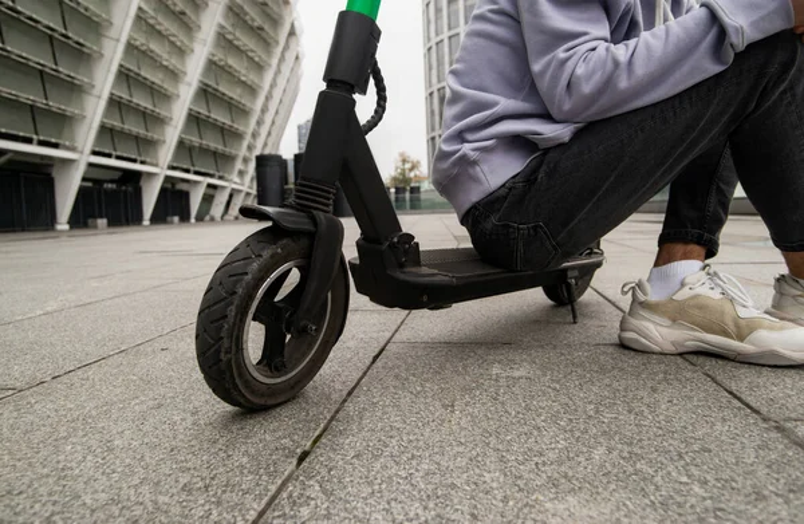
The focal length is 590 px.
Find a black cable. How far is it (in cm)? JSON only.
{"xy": [379, 99], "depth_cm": 95.7}
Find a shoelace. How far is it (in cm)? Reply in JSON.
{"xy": [726, 287], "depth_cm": 102.4}
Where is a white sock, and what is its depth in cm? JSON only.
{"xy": [670, 278], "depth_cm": 106.0}
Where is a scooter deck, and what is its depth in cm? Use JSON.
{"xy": [456, 278], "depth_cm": 92.7}
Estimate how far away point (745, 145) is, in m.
0.959
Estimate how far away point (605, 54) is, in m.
0.866
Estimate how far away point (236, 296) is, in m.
0.734
